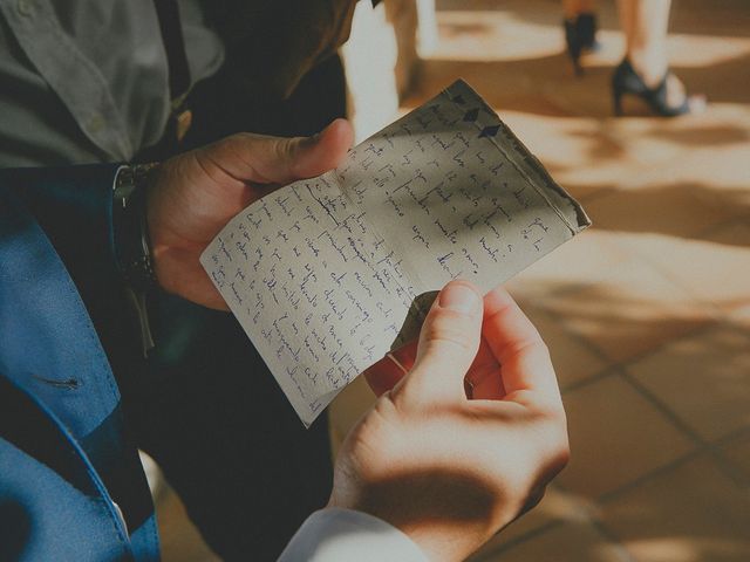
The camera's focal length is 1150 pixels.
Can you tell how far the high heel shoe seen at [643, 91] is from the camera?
244 centimeters, roughly.
